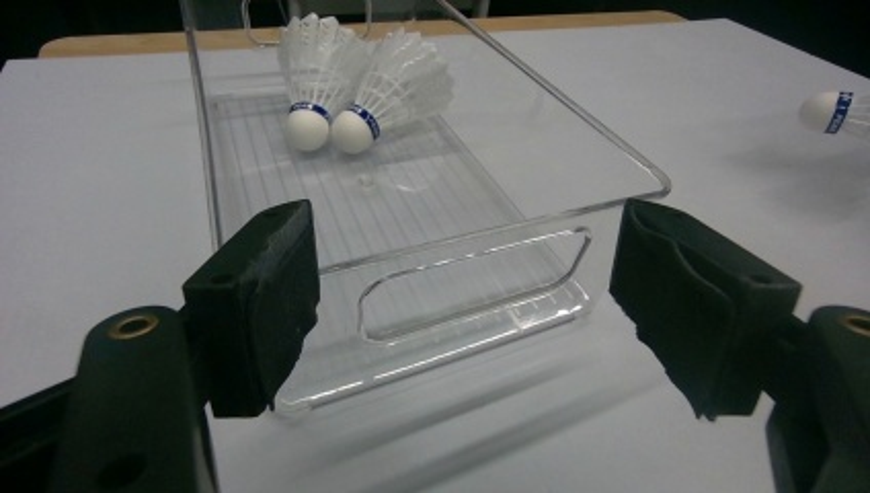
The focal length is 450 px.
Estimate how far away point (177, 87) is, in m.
0.33
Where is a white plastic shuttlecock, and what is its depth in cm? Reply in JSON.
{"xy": [321, 50], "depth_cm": 27.4}
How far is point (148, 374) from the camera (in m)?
0.06
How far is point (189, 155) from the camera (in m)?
0.27
